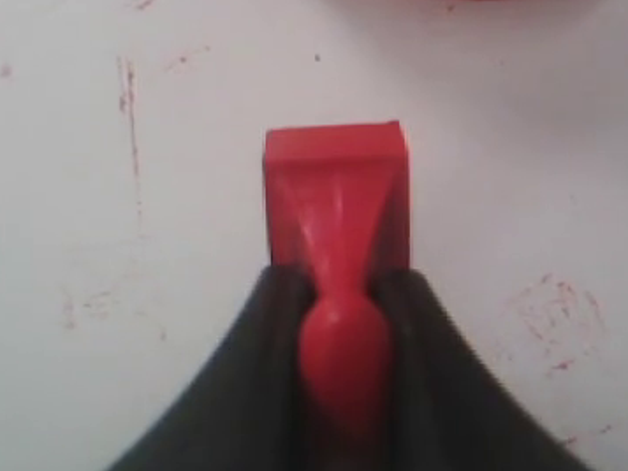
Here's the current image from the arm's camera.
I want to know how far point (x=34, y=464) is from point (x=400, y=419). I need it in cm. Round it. 12 cm
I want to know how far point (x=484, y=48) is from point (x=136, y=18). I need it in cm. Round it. 7 cm
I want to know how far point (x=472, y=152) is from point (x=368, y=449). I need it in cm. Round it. 9 cm
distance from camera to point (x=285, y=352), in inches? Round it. 4 in
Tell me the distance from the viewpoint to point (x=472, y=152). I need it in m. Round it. 0.19 m
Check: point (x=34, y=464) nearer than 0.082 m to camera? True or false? False
